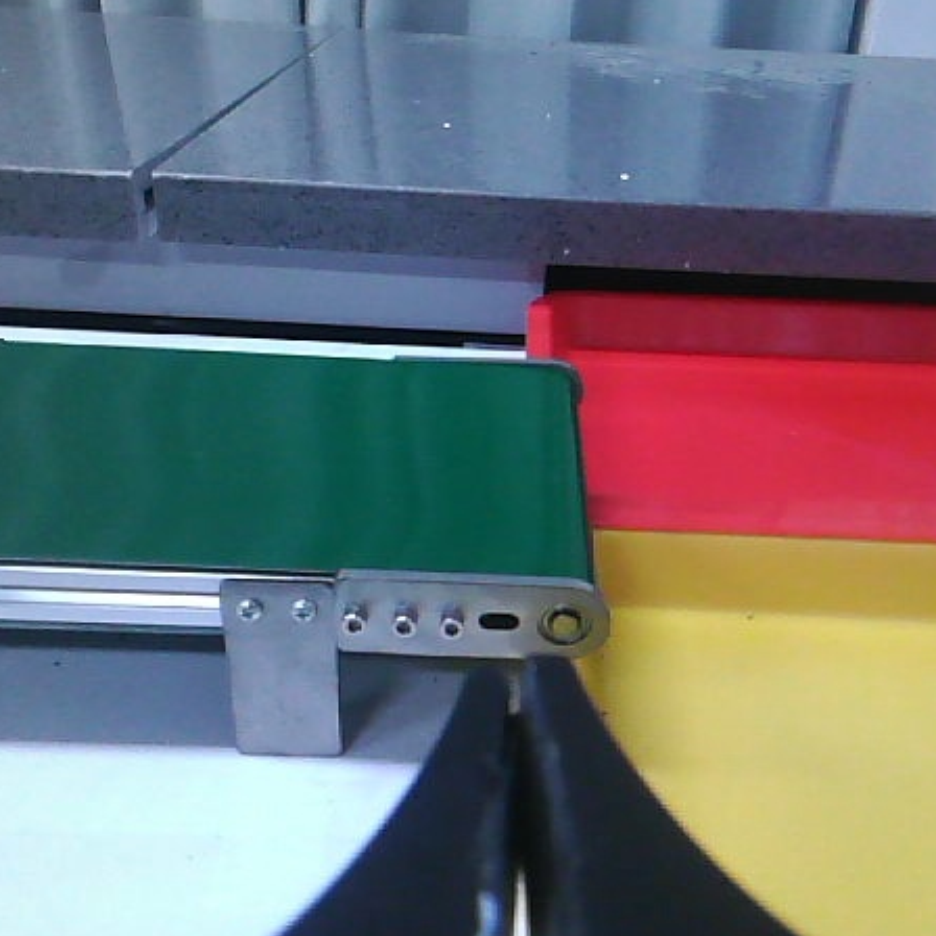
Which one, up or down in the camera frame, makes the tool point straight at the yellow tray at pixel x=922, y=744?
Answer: down
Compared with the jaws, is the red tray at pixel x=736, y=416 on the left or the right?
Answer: right
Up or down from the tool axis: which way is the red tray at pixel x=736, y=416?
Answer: down
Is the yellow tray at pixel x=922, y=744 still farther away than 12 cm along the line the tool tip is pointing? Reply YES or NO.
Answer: YES
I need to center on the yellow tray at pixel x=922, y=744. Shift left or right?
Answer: right
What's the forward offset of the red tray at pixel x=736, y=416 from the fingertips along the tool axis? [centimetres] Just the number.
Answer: 42.2
